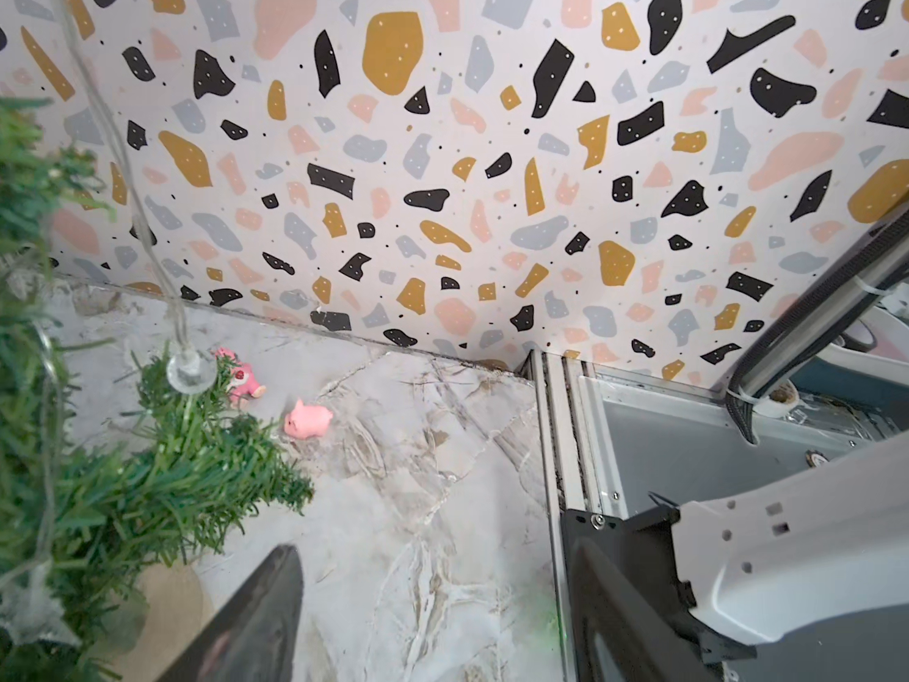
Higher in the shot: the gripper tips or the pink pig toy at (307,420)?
the pink pig toy at (307,420)
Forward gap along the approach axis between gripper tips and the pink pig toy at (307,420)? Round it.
roughly 11 inches
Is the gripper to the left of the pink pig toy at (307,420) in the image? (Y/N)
N
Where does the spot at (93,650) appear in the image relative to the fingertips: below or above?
below
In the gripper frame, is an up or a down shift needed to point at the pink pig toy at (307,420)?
down
